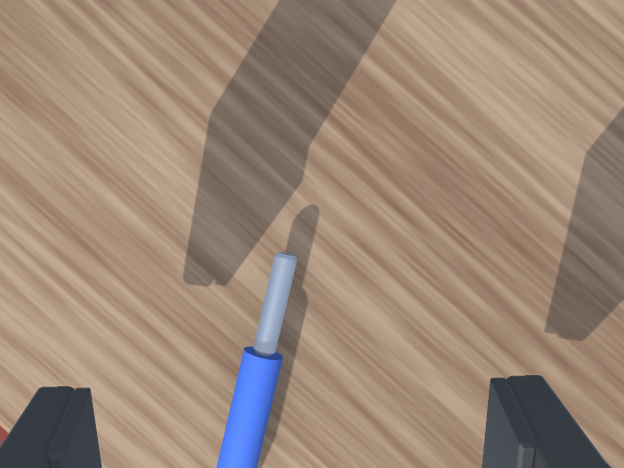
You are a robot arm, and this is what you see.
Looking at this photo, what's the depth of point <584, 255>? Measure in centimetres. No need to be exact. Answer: 13
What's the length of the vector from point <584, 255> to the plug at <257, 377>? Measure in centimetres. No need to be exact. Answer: 6
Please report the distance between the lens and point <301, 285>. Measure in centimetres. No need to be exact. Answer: 14
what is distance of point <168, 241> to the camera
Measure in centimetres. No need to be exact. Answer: 14
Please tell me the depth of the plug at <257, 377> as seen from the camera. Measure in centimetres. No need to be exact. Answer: 13
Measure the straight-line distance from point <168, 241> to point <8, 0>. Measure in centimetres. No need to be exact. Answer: 5
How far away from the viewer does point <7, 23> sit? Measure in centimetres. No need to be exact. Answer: 14
